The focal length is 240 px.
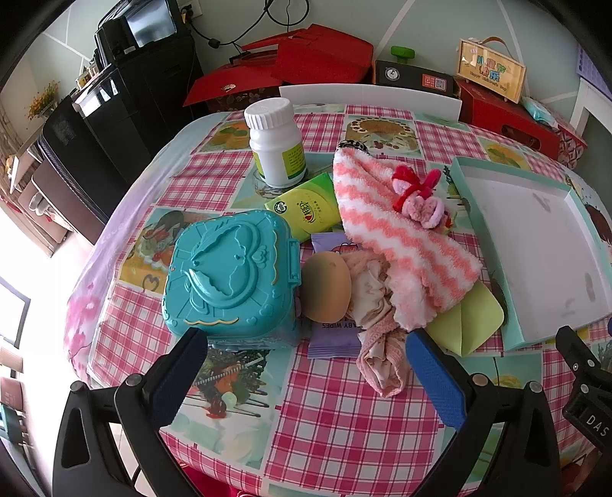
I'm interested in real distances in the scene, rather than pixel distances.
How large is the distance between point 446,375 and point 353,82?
529mm

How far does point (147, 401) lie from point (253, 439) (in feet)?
0.411

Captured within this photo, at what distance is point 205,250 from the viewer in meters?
0.128

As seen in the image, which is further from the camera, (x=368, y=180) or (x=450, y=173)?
(x=450, y=173)

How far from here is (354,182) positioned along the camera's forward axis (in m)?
0.171

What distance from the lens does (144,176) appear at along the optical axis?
34.9 cm

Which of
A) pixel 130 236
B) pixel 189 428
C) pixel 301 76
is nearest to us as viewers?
pixel 189 428

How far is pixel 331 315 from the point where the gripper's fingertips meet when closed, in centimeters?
2.4

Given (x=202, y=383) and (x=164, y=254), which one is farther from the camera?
(x=164, y=254)

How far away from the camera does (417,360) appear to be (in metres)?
0.093

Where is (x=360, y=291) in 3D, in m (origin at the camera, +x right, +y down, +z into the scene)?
(0.036, 0.019, 0.149)

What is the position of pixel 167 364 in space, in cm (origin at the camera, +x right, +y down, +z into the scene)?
(-5.2, 3.8, 7.2)

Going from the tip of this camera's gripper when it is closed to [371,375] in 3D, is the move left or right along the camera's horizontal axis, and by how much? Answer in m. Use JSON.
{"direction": "right", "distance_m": 0.046}

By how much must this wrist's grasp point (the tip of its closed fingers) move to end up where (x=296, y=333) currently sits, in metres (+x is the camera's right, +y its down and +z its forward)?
(-0.006, 0.013, 0.024)

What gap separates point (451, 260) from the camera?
0.139 m

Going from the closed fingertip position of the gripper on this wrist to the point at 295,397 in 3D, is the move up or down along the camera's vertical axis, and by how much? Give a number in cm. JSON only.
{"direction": "down", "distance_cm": 6.8}

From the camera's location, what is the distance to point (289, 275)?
122 mm

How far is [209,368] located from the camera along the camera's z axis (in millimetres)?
178

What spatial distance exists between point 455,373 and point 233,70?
75.4cm

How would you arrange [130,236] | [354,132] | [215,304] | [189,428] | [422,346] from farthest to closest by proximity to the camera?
1. [354,132]
2. [130,236]
3. [189,428]
4. [215,304]
5. [422,346]

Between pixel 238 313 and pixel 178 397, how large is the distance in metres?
0.051

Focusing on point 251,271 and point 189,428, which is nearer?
point 251,271

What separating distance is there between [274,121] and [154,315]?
233mm

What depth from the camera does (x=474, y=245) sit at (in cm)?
19.8

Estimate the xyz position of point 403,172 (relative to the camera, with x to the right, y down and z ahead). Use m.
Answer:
(0.072, -0.066, 0.153)

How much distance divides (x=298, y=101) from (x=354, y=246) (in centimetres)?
44.4

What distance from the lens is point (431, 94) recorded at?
0.340 m
